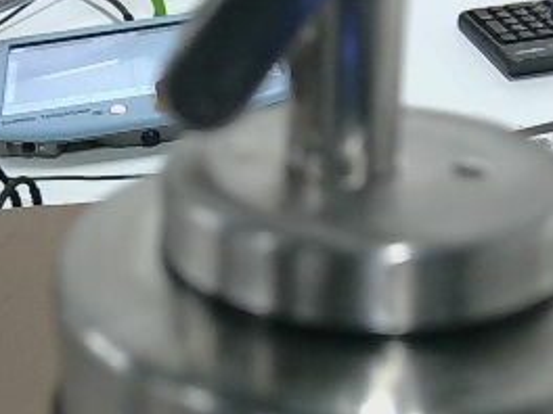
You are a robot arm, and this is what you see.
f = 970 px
From where this photo was taken, how far away is point (357, 356) in inches?

6.5 inches.

what's the real distance point (72, 153) to point (357, 356)
[inches]

28.1 inches.

I want to know how far point (361, 379) is from the camera. [inches]

6.4 inches.

I want to know how far point (72, 153) is from the camera. [inches]

33.4 inches.

How much distance separates the camera from point (313, 118) in inches?

6.9 inches.

Range to point (528, 82) in inches?

36.3 inches.

I'd like the distance from the camera to point (250, 348). [inches]

6.6 inches.

Where along the depth axis is point (187, 70), counting from the camera in inches?

5.9 inches.

